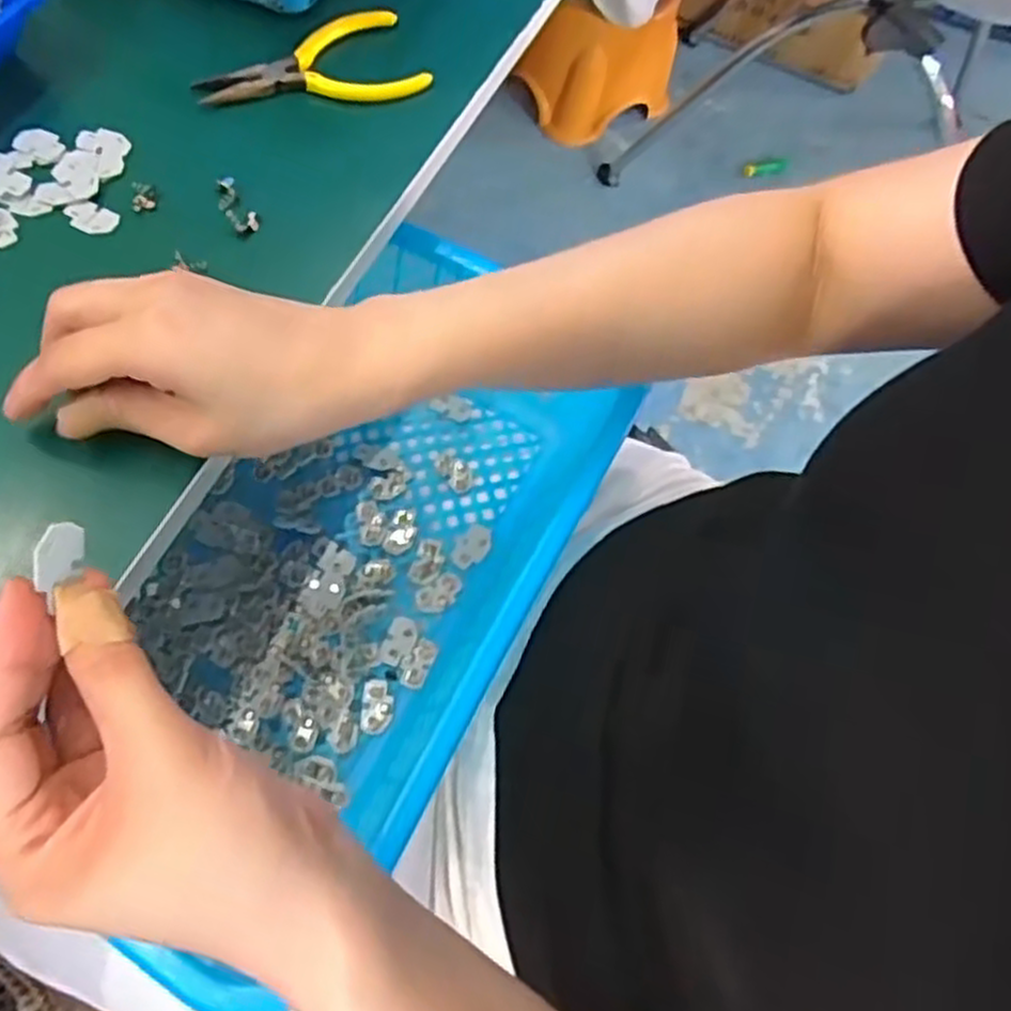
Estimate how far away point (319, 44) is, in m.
0.434
